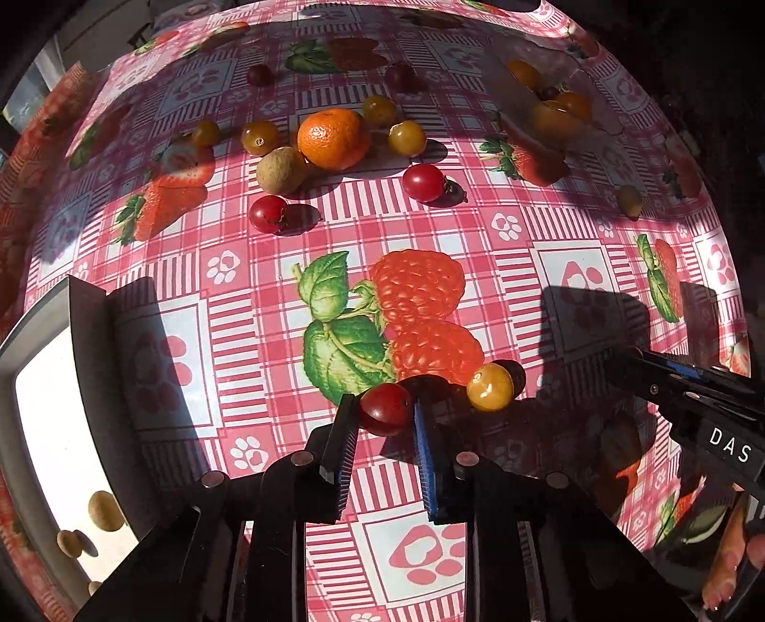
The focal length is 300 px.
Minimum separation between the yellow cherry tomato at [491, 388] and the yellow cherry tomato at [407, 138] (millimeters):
118
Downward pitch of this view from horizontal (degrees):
77
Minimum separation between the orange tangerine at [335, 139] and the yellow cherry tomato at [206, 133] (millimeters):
67
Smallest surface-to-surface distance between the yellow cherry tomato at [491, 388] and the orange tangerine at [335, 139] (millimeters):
116
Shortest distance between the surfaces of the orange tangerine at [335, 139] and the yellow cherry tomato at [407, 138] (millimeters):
14
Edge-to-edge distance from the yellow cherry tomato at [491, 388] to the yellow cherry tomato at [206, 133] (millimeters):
205
